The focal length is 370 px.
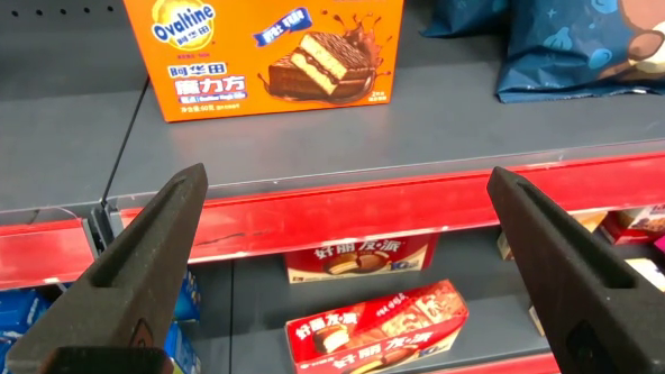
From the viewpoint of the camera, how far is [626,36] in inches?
10.71

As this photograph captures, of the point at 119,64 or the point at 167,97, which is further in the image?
the point at 119,64

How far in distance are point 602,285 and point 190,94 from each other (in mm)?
264

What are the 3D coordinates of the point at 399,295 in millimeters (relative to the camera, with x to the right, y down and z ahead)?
(94, 154, 520)

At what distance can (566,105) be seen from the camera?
306 millimetres

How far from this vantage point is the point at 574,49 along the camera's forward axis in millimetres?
282

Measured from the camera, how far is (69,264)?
223 millimetres

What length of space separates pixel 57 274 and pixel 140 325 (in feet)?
0.659

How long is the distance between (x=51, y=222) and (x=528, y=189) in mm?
251

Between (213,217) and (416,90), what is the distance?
8.09 inches

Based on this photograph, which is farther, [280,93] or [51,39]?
[51,39]

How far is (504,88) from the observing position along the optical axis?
0.307 m

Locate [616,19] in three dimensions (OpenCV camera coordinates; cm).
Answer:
(20.5, -12.2, 27.0)

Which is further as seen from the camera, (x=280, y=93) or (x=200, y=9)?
(x=280, y=93)

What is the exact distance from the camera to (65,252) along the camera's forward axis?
21.9cm

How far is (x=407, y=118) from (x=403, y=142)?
0.111 ft

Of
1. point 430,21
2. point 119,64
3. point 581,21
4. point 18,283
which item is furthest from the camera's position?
point 430,21

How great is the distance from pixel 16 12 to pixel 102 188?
33.5 cm

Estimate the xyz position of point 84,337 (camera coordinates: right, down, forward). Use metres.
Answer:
(-0.043, 0.026, 0.063)

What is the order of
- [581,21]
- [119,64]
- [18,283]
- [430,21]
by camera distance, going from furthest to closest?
[430,21]
[119,64]
[581,21]
[18,283]

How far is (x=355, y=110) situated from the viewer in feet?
0.997

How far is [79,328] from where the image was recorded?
0.209 feet

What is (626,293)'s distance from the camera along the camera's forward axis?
0.076m
